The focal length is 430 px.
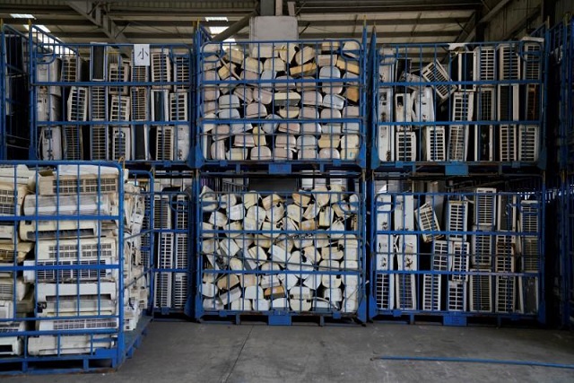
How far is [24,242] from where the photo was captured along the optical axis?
474cm

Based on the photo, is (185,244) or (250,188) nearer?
(185,244)

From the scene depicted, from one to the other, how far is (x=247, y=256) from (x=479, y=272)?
3.65m

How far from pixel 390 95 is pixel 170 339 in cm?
499

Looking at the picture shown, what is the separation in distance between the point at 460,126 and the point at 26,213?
6.15 metres

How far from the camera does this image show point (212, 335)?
625cm

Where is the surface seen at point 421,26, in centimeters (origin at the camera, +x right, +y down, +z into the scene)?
(430, -526, 1377)

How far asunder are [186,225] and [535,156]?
5.63m

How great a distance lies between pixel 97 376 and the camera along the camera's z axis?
4.73 metres

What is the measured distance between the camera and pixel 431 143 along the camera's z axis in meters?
6.91

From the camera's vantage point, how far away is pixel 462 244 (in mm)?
6832

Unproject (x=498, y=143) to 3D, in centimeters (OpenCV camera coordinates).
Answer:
(336, -77, 686)

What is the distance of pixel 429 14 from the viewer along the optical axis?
12.8m

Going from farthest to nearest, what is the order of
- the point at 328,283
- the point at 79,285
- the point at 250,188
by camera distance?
the point at 250,188 > the point at 328,283 > the point at 79,285

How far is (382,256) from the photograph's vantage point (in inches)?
271

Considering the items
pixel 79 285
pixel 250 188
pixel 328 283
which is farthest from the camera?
pixel 250 188

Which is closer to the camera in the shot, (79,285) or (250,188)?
(79,285)

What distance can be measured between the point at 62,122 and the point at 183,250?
288 cm

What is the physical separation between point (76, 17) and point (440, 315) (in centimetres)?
1308

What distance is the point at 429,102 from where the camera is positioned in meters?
6.97

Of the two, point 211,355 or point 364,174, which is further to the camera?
point 364,174

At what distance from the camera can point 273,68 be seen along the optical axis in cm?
684

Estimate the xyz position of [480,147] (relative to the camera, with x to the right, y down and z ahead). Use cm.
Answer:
(308, -70, 689)
